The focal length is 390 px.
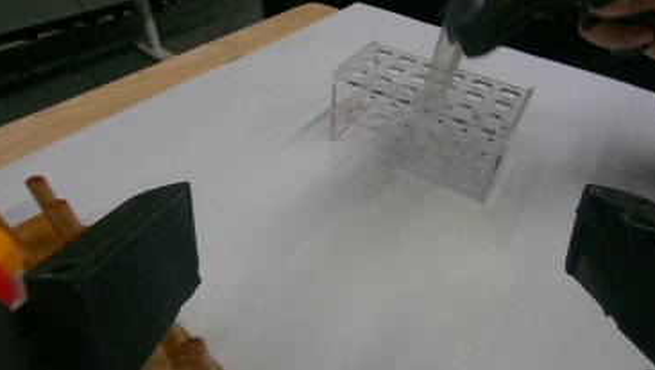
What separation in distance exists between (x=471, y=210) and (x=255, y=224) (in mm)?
175

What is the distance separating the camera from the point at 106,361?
62mm

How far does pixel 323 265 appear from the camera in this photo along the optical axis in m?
0.27

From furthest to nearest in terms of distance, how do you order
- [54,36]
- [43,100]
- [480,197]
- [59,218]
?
[54,36]
[43,100]
[480,197]
[59,218]

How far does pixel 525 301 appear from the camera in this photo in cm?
25.5

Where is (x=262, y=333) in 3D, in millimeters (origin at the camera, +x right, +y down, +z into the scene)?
(-39, 90, 236)

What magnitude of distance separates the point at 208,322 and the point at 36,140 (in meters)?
0.29

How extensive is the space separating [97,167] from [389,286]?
26.5 cm

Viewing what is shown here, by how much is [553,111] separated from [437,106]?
0.27 meters

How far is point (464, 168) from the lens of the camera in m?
0.32

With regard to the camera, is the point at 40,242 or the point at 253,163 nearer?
the point at 40,242

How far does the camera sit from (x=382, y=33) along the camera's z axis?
22.16 inches

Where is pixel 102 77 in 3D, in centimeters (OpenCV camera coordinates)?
(-91.3, -43.8, 160.8)

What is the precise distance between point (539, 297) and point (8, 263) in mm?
284

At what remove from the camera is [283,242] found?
28.7cm

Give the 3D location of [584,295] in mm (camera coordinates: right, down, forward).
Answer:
(178, 77, 259)

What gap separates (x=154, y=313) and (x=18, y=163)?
35.4 centimetres

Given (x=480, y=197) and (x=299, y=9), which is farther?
(x=299, y=9)

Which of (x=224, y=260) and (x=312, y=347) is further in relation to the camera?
(x=224, y=260)

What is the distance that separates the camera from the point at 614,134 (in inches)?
15.66

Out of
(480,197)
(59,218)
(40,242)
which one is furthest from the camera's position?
(480,197)

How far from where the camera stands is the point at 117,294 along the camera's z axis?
0.06 metres

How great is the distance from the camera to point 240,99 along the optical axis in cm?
42.6
